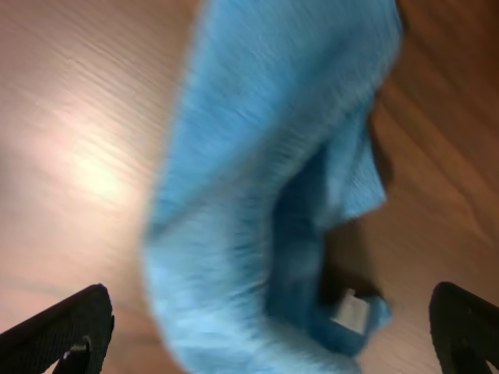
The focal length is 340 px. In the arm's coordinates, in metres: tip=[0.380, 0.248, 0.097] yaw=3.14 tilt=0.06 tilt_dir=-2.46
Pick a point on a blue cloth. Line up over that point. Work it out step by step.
Blue cloth: pixel (269, 177)
Where the gripper would land: (258, 199)
Error right in the image ≈ 0.005 m
Error up in the image ≈ 0.009 m
Image right, in the arm's axes = (cos(yaw), sin(yaw)) = (cos(3.14), sin(3.14)) = (-1.000, 0.002)
Image up, in the arm's axes = (-sin(yaw), cos(yaw)) = (-0.002, -1.000)
Move = error right × image right + error up × image up = 0.005 × (-1.000, 0.002) + 0.009 × (-0.002, -1.000) = (-0.005, -0.009) m
Target = tip + move = (0.380, 0.248) + (-0.005, -0.009) = (0.375, 0.239) m
Distance to move = √((-0.005)² + (-0.009)²) = 0.010 m
Lined up before moving (within 0.02 m)? 0.010 < 0.02, so yes
